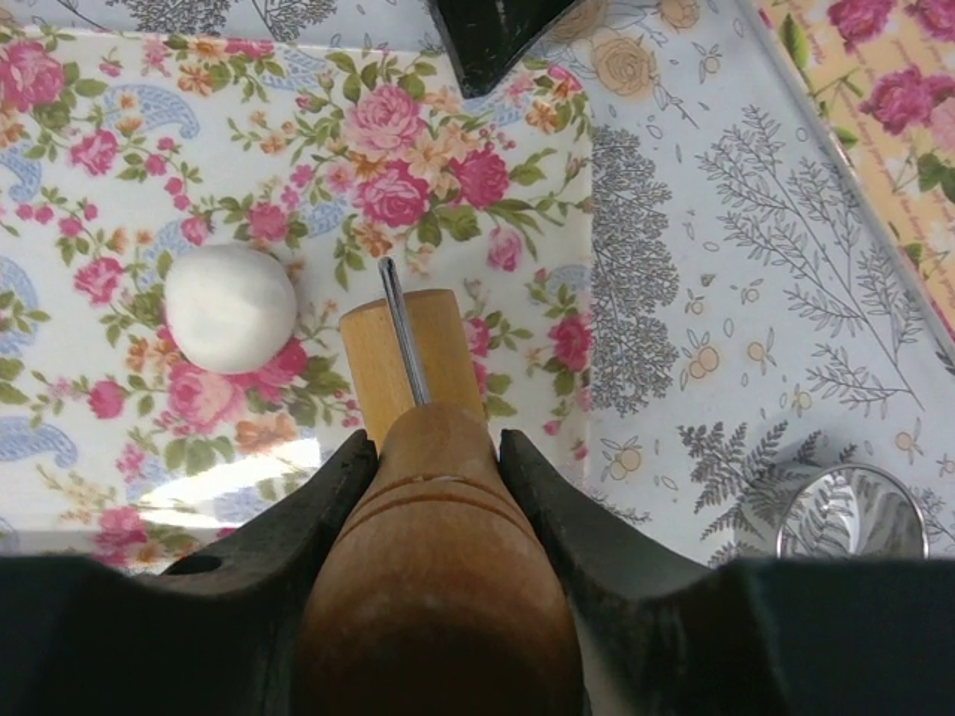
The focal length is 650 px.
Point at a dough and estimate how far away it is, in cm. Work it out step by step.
Location: (227, 287)
Endpoints: (166, 309), (296, 309)
Apparent span = 296 − 166 = 130 px
Real span ≈ 5.0 cm
Depth = focal length × real span ÷ apparent span = 650 × 5.0 ÷ 130 = 25.0 cm
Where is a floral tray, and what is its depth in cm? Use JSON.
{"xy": [64, 155], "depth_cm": 26.9}
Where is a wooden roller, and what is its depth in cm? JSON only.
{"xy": [437, 633], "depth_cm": 7.0}
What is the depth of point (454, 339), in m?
0.207
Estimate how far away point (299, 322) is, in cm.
27.1
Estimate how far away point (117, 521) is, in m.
0.267
